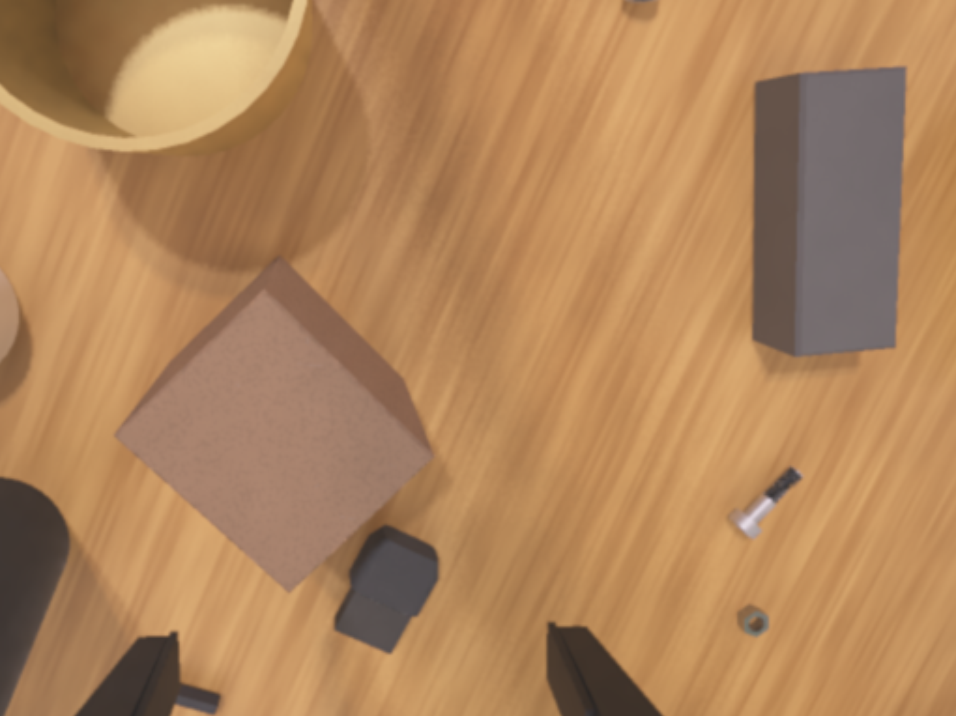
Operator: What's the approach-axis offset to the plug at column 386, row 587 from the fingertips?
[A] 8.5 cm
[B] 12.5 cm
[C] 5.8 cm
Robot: [B] 12.5 cm
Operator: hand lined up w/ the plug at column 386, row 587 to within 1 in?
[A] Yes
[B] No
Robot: [B] No
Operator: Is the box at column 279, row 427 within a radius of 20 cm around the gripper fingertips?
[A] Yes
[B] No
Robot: [A] Yes
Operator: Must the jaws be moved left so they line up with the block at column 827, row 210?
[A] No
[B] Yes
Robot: [A] No
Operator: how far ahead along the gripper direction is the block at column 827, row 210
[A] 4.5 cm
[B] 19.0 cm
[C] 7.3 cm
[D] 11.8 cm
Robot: [D] 11.8 cm
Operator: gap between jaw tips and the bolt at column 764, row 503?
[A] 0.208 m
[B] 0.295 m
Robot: [A] 0.208 m
